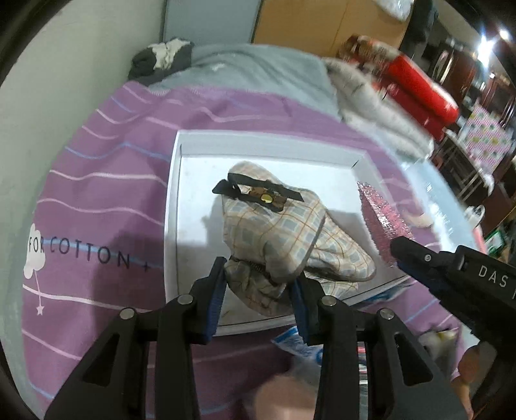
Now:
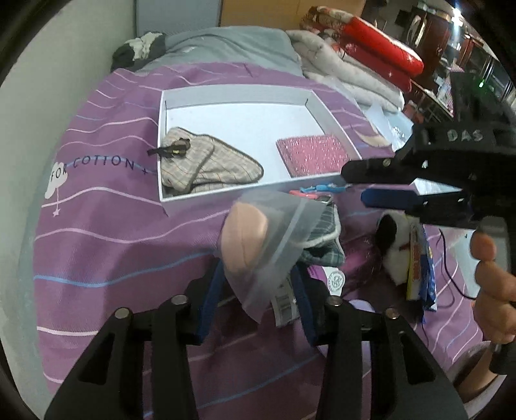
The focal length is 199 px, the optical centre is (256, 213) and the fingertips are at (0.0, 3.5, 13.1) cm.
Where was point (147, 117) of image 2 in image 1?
[153, 175]
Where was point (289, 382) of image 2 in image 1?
out of view
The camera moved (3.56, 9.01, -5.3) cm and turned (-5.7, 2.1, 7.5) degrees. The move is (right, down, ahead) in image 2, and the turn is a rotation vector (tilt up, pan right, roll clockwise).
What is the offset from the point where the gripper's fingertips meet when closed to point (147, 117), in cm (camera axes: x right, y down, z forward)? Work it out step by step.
Match in image 1: (153, 175)
Lens distortion: too large to triangulate
Depth ≈ 22.8 cm
Right of the camera ≈ -15.4 cm
Down from the camera ≈ -13.6 cm
Offset = (right, down, depth) − fingertips = (-15.4, -13.6, 22.8) − (0.0, 3.5, 13.1) = (-15.4, -17.1, 9.7) cm
Between the fingers? no
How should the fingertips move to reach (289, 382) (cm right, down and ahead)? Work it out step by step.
Match in image 1: out of view, so can't triangulate
Depth ≈ 11.4 cm
Right of the camera ≈ 2.7 cm
Down from the camera ≈ 13.5 cm
Offset = (right, down, depth) − fingertips = (2.7, 13.5, 11.4) − (0.0, 3.5, 13.1) = (2.7, 10.0, -1.7) cm
Between the fingers? no
